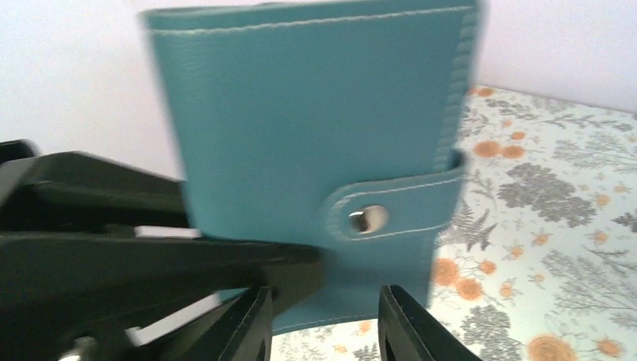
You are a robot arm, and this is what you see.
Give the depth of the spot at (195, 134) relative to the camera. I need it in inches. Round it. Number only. 3
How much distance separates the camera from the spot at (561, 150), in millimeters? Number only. 506
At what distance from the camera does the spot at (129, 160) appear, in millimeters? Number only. 400
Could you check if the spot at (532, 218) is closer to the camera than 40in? Yes
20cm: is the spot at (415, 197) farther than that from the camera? No
